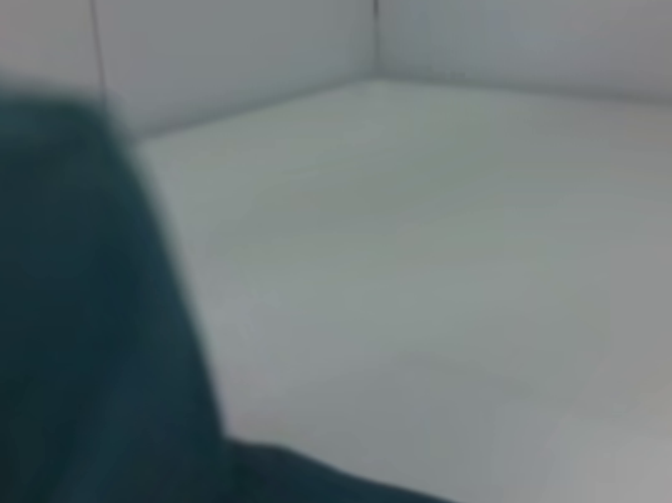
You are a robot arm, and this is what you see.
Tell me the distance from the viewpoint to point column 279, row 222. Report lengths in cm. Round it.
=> Roughly 72 cm from the viewpoint.
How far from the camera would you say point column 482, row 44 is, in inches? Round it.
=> 40 in or so.
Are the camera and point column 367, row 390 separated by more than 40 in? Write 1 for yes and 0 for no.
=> 0
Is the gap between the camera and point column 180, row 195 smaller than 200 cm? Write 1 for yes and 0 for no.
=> 1
